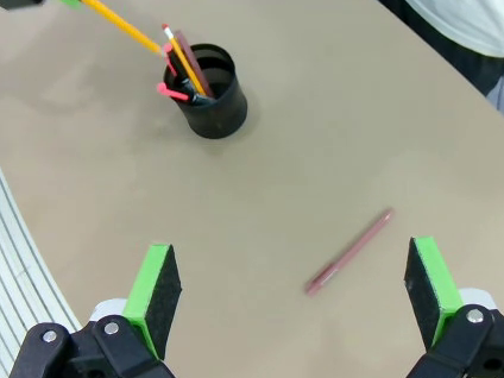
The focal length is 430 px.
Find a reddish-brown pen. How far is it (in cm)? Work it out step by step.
Pixel: (351, 250)
Opposite edges: (306, 293), (393, 211)
Size in pixels = sqrt((393 - 306)^2 + (293 - 211)^2) = 120 px
Actual size ≈ 13.8 cm
Depth = focal length * actual size / size in pixels = 430 * 13.8 / 120 = 49.5 cm
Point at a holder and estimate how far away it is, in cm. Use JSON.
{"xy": [215, 107], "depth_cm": 47.6}
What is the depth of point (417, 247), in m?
0.12
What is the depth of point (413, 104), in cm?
55.0
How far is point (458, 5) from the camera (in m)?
0.65
